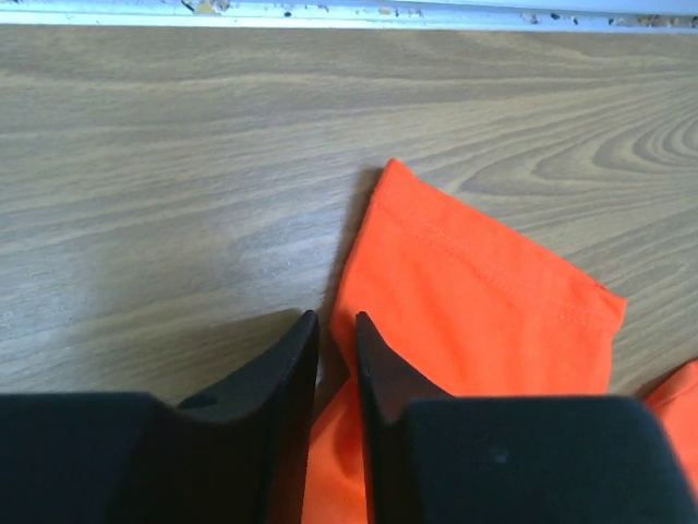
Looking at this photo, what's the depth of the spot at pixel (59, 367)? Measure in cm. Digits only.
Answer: 12.1
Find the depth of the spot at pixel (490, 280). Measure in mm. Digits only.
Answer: 189
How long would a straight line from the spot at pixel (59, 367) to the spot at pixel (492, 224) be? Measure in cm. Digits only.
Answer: 16.8
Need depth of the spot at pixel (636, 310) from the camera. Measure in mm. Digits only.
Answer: 244
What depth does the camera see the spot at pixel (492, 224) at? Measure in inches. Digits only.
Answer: 7.4
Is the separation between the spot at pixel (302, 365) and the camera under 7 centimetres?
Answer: No
